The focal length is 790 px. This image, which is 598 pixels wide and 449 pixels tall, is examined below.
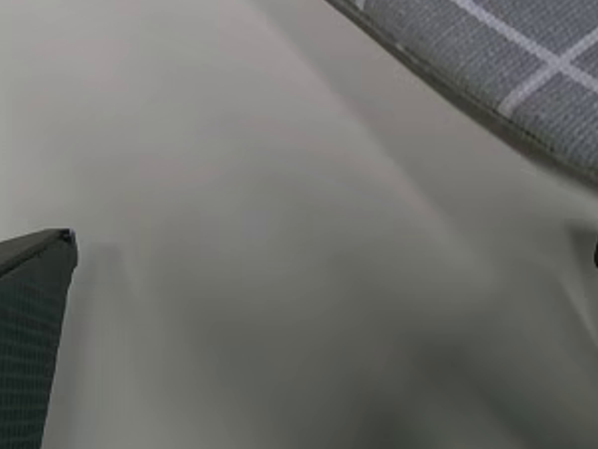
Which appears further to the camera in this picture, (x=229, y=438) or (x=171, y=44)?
(x=171, y=44)

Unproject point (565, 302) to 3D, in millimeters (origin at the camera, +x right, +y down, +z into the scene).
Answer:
(35, 10, 105)

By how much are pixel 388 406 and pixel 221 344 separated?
0.023 meters

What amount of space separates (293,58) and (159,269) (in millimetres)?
42

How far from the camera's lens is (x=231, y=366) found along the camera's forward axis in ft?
0.340

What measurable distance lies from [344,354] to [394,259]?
1.5cm

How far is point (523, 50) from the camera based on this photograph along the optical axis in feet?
0.384

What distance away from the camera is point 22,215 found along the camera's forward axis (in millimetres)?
117

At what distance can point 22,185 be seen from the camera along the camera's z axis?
12.0 centimetres

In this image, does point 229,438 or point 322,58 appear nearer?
point 229,438

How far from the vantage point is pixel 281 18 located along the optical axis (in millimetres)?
133

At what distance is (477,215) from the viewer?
0.366ft

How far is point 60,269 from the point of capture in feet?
0.336

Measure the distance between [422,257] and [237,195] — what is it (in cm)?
2.9

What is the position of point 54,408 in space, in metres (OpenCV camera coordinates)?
(-0.032, 0.024, 0.102)

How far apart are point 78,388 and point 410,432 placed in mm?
43

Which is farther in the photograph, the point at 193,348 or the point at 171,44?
the point at 171,44

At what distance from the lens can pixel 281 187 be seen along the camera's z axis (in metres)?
0.117

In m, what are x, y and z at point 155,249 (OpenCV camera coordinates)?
(-0.021, 0.004, 0.113)

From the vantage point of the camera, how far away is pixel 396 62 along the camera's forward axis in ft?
0.414
